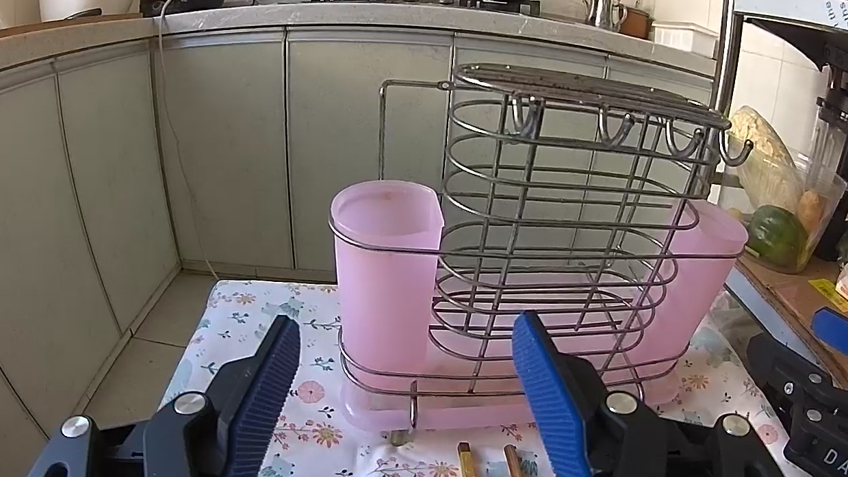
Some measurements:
Which is at less depth: the wooden chopstick seen at (x=463, y=447) or the pink cup seen at (x=387, y=290)?
That's the pink cup.
Need the pink cup seen at (x=387, y=290)'s length. Answer in cm. Round it.
Around 12 centimeters, longest side.
For a 10 centimeters opening, is the pink cup seen at (x=387, y=290) narrow enough? Reply YES or NO.
YES.
